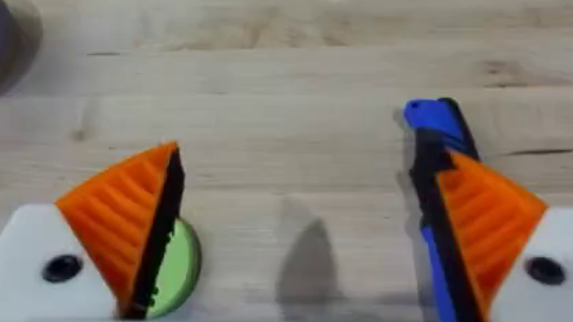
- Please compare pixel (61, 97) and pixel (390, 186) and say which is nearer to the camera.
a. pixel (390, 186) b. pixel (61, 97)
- a.
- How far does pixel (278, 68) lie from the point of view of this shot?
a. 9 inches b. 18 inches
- b.
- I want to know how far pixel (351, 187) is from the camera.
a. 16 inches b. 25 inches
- a.
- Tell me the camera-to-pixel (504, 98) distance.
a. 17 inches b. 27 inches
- a.
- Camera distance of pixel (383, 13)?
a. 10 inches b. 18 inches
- b.
